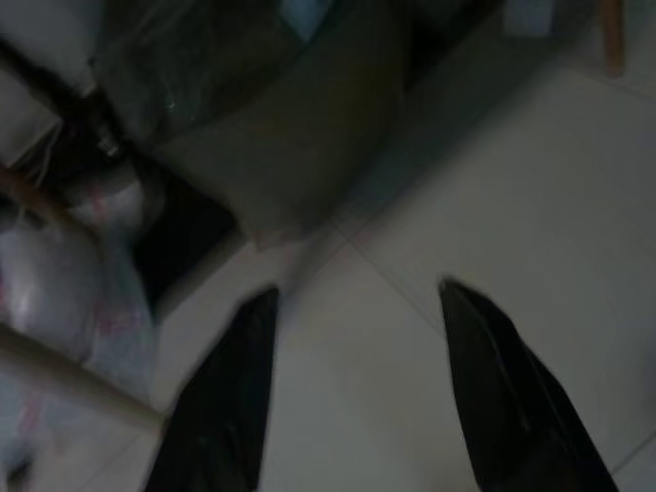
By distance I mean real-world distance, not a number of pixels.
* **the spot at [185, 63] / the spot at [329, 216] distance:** 0.415 m
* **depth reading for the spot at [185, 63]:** 0.545 m
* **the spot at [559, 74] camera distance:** 0.813 m
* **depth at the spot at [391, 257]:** 0.780 m
